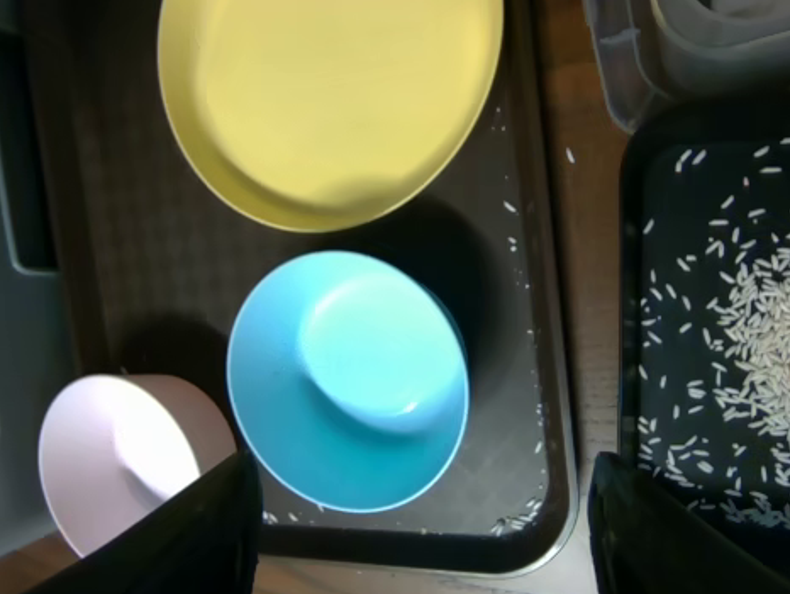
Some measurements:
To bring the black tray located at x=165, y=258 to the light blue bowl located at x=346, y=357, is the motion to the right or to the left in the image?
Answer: Right
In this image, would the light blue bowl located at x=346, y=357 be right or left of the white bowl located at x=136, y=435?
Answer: Right
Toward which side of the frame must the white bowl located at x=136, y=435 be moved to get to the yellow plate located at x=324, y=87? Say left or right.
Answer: Right
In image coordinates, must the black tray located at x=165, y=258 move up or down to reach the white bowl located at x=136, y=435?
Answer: Down
